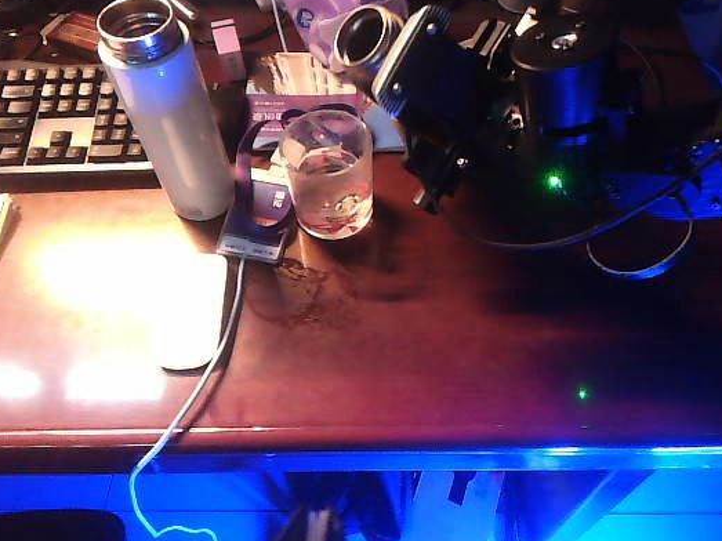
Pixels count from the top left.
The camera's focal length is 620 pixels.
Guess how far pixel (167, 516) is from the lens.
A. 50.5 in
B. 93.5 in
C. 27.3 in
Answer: A. 50.5 in
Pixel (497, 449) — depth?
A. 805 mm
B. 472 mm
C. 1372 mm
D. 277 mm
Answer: B. 472 mm
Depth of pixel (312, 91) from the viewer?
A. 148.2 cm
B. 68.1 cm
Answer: B. 68.1 cm
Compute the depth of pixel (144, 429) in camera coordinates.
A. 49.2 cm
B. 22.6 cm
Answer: A. 49.2 cm
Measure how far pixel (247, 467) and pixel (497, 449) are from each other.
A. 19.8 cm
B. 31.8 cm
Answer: A. 19.8 cm
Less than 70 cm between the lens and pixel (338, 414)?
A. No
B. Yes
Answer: B. Yes
